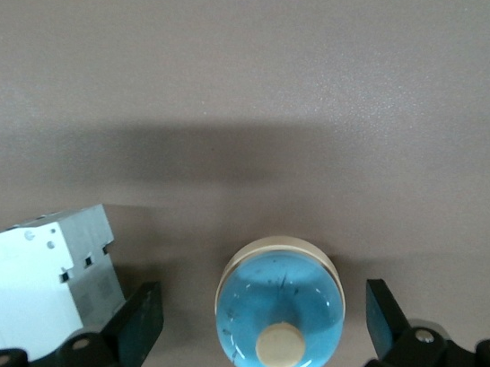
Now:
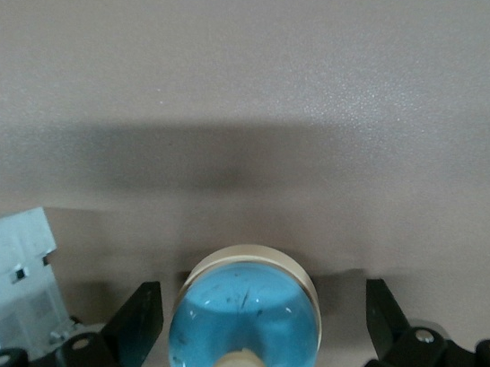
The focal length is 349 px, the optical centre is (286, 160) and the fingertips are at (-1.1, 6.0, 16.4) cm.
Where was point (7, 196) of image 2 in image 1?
[72, 195]
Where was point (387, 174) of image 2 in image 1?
[400, 174]
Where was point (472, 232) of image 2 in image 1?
[475, 225]
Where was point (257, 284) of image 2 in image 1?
[293, 269]
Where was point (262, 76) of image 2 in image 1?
[292, 90]
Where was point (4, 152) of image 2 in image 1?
[69, 156]
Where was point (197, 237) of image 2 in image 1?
[237, 229]
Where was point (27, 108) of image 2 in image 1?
[88, 118]
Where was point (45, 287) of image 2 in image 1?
[106, 273]
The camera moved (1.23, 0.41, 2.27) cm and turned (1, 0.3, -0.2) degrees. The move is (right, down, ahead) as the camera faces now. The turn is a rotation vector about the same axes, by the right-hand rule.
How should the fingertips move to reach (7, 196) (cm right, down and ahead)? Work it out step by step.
Same point in image 1: (72, 195)
Lens distortion: small
With the camera's turn undone = (72, 195) rotated by (-1, -0.3, 0.2) degrees = (69, 201)
Disparity in x = 69 - 7 = 62 px
Pixels from centre = 69 - 286 = -217 px
Depth = (focal length × move right - pixels from centre × move ahead) / disparity = (349 × 1.23 - (-217) × 2.27) / 62 = (429.27 - (-492.59)) / 62 = 921.86 / 62 = 14.9 cm
Right of the camera ≈ -12.1 cm
Down from the camera ≈ 1.6 cm
Offset = (right, down, depth) - fingertips = (-12.1, 1.6, 14.9) - (-1.1, 6.0, 16.4) = (-11.0, -4.4, -1.5) cm
Is that point where the fingertips would close? no
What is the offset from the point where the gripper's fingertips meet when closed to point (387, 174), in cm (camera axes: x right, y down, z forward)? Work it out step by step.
Same point in image 1: (400, 174)
Lens distortion: small
With the camera's turn undone = (400, 174) rotated by (-1, -0.3, 0.2) degrees = (398, 180)
Disparity in x = 398 - 387 = 11 px
Pixels from centre = 398 - 286 = 112 px
Depth = (focal length × move right - pixels from centre × move ahead) / disparity = (349 × 1.23 - 112 × 2.27) / 11 = (429.27 - 254.24) / 11 = 175.03 / 11 = 15.9 cm
Right of the camera = (x - centre x) × depth / focal length = (387 - 286) × 15.9 / 349 = 4.6 cm
Down from the camera = (y - centre y) × depth / focal length = (174 - 160) × 15.9 / 349 = 0.6 cm
Offset = (right, down, depth) - fingertips = (4.6, 0.6, 15.9) - (-1.1, 6.0, 16.4) = (5.7, -5.4, -0.5) cm
Is that point where the fingertips would close? no
